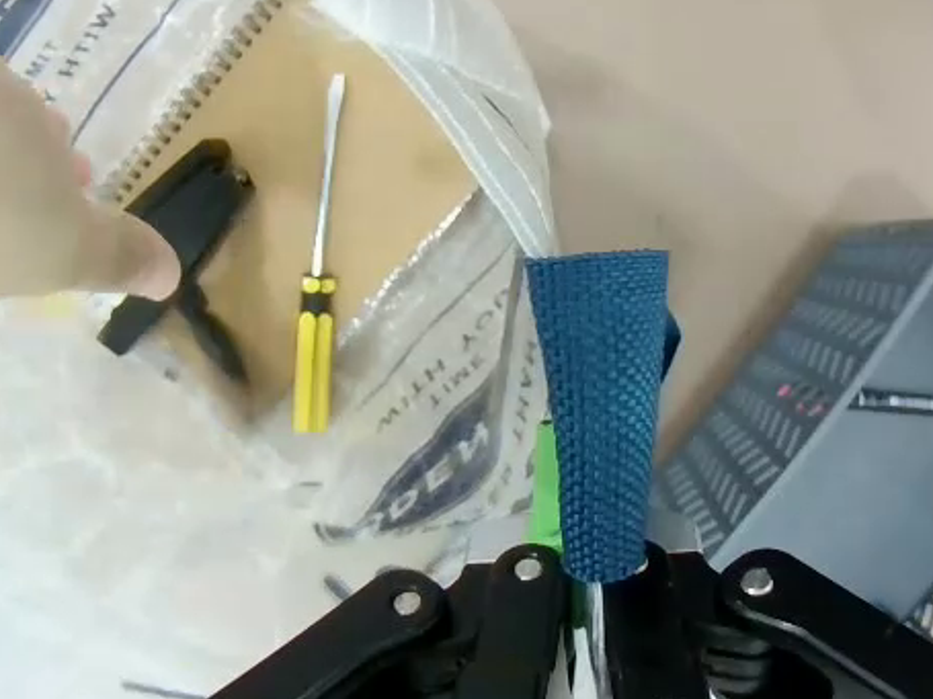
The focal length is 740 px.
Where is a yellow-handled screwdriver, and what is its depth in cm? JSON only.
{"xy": [316, 326], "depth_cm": 34.9}
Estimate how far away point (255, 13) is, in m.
0.355
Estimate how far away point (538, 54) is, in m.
0.359
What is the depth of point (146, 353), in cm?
37.7
